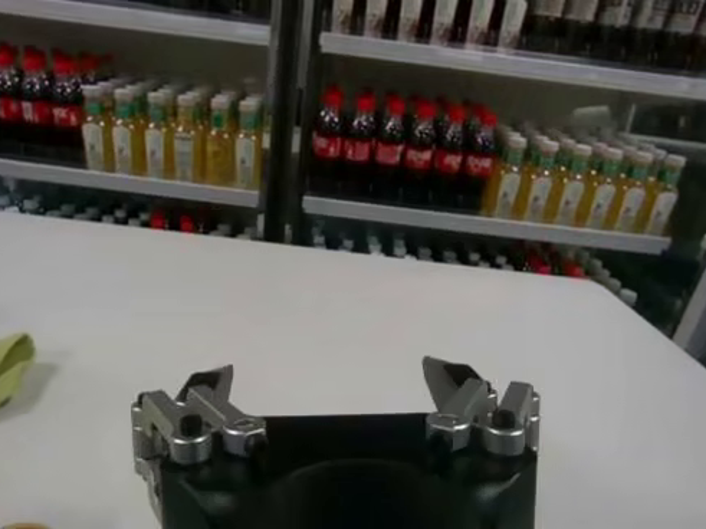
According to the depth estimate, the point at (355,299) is 0.529 m from the camera.
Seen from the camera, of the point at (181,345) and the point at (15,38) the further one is the point at (15,38).
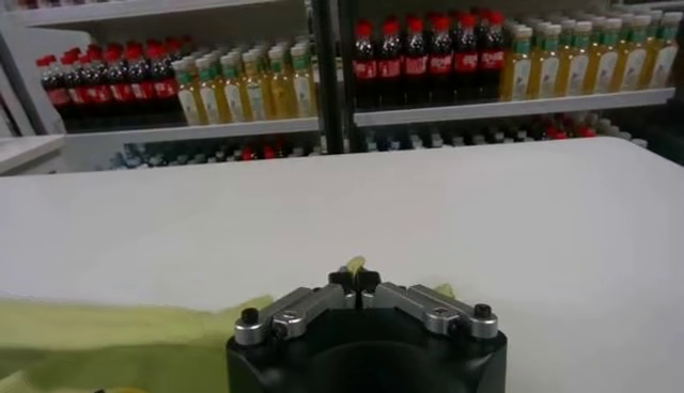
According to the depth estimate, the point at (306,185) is 0.497 m from the camera.
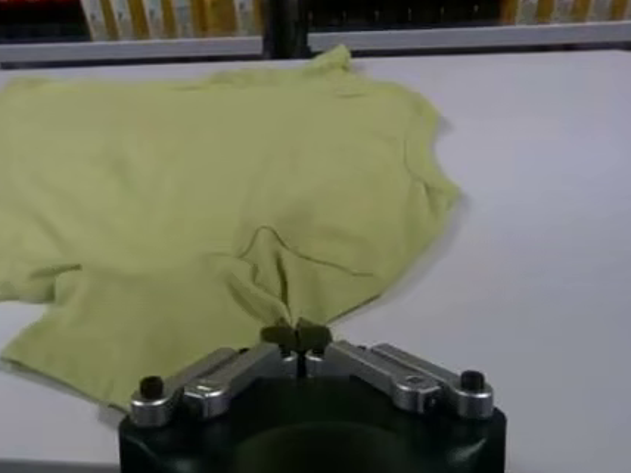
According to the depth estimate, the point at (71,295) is 0.255 m from the camera.
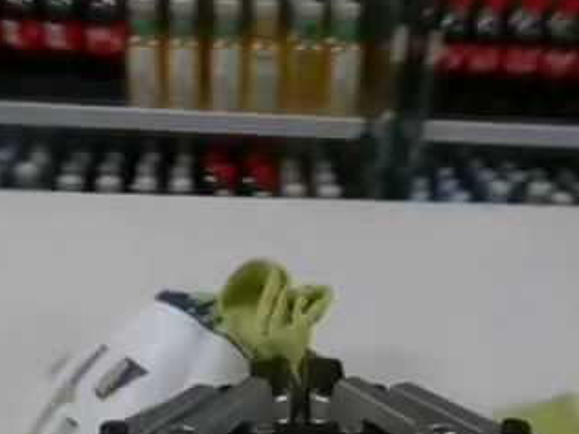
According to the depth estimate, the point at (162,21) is 1.070 m from the camera.
